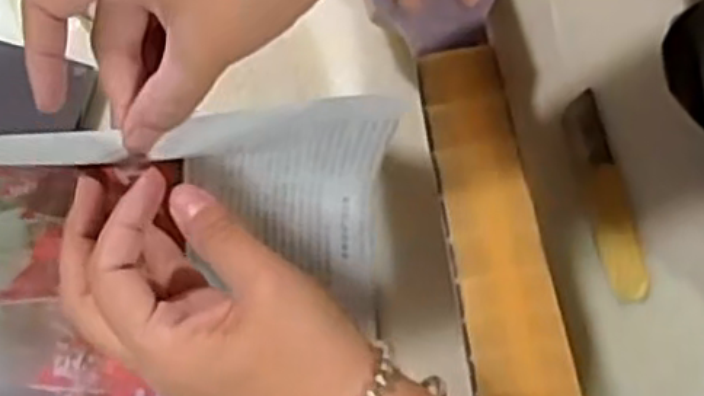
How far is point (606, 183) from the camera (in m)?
0.45
